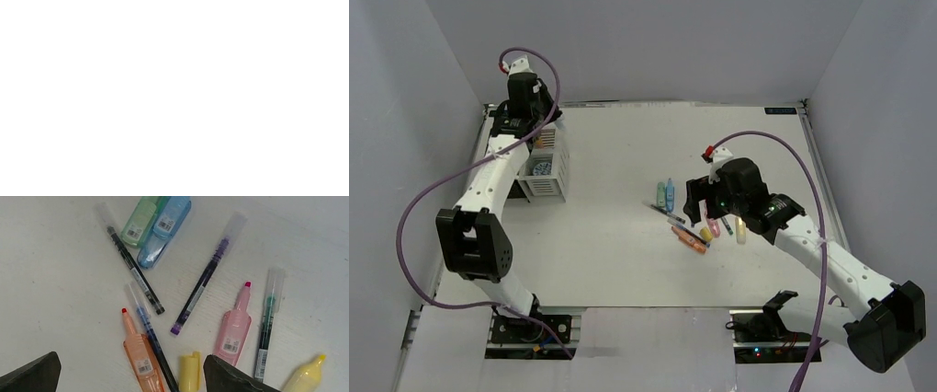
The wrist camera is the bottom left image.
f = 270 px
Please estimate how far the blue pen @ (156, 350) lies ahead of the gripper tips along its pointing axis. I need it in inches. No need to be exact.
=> 4
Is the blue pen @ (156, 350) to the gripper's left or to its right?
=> right
